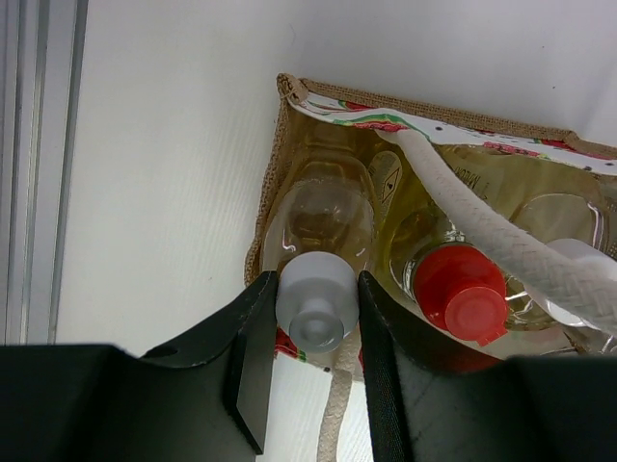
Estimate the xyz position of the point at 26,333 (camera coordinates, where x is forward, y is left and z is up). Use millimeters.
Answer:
(381, 294, -104)

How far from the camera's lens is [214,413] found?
60mm

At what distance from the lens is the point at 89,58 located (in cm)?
29.1

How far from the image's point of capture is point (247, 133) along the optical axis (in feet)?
0.995

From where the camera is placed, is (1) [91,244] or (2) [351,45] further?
(1) [91,244]

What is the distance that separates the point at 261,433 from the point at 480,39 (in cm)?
29.4

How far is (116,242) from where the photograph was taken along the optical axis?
340 mm

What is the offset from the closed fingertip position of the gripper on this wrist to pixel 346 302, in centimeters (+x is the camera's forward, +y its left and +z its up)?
(-1.7, -1.1, -0.6)

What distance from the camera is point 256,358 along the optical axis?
0.094 metres

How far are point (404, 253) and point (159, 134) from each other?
0.787 ft

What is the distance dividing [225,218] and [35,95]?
0.183 meters

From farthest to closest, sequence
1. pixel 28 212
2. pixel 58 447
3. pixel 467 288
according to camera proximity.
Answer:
1. pixel 28 212
2. pixel 467 288
3. pixel 58 447

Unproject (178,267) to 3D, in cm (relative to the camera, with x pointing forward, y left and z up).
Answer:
(34.5, 12.3, -3.3)

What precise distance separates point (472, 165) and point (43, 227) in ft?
1.190

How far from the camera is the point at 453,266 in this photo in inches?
4.96

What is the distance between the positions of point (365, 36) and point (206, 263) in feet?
0.753

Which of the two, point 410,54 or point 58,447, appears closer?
point 58,447

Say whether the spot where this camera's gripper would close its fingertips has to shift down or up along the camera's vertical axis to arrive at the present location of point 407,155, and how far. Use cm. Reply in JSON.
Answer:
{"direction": "up", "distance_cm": 4.6}

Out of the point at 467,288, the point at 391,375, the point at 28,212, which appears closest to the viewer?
the point at 391,375

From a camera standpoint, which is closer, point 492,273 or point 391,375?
point 391,375

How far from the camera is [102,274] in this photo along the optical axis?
1.152 ft

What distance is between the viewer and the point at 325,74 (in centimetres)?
28.6

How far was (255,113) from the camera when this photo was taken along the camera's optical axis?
0.977ft

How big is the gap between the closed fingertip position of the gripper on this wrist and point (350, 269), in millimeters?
15

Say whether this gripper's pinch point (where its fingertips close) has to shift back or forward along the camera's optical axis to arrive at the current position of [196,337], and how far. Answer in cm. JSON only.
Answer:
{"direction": "back", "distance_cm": 6.6}

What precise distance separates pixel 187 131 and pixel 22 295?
0.794 ft

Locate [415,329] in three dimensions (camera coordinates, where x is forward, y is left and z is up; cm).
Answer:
(8.9, -2.4, -2.3)
